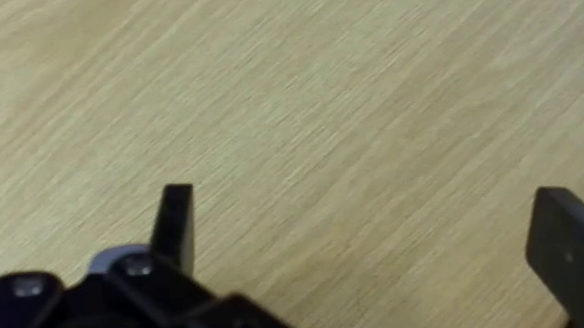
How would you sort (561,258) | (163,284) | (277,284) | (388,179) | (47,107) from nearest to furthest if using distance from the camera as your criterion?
(163,284), (561,258), (47,107), (277,284), (388,179)

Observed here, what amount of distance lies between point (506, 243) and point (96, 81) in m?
0.313

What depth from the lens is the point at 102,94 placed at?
39.3 cm

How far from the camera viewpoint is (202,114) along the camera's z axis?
1.347 feet

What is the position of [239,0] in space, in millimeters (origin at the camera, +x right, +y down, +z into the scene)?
(-37, -114, 424)

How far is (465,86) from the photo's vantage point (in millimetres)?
469

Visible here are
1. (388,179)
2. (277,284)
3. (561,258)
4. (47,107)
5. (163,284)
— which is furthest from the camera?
(388,179)

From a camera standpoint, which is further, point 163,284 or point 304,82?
point 304,82

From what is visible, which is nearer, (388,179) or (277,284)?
(277,284)

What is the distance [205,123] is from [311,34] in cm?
10.1

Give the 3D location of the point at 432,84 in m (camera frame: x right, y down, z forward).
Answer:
(0.103, -0.059, 0.461)

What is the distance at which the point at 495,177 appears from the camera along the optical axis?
1.543 feet

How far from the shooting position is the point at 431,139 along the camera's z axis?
0.457m

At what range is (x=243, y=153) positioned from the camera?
16.41 inches

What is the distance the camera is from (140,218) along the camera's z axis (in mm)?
395

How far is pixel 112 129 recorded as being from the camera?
39.4cm

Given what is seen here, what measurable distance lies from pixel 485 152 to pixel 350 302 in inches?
5.92

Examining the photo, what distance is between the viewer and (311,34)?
0.437 meters

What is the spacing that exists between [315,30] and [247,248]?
160 millimetres

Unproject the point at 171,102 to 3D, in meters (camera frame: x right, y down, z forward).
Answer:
(-0.080, -0.041, 0.405)

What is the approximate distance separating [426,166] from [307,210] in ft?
0.311

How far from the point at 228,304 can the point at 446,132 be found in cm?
38.7
